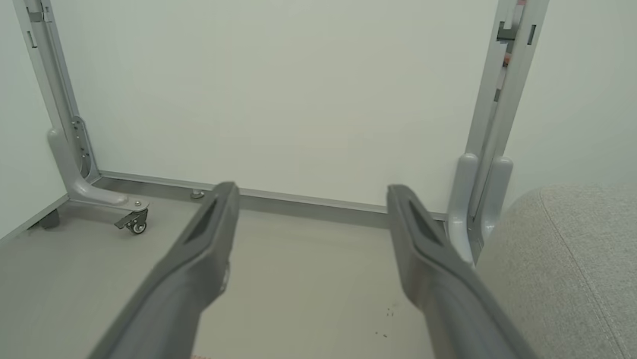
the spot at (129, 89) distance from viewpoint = 86.6 cm
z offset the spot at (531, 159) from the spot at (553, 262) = 37.7 cm
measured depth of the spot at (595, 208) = 43.5 cm
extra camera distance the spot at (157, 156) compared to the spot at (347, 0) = 25.3 cm
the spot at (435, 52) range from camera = 71.5 cm
